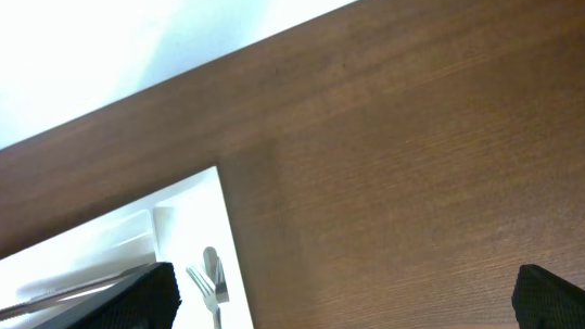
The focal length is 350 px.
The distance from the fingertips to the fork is 37.4 centimetres.
